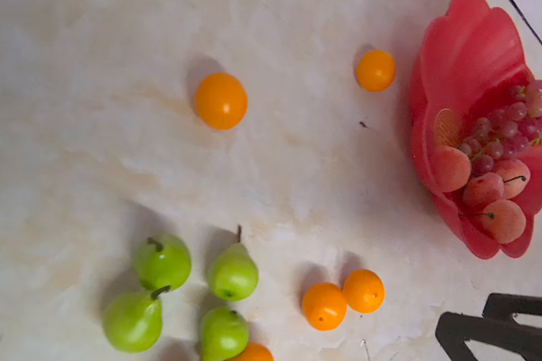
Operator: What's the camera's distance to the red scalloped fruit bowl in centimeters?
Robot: Approx. 44.9 cm
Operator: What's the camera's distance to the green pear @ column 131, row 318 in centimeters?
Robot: Approx. 20.4 cm
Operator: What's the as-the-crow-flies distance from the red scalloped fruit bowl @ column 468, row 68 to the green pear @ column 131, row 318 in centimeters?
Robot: Approx. 43.7 cm
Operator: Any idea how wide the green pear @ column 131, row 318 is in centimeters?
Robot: Approx. 3.0 cm
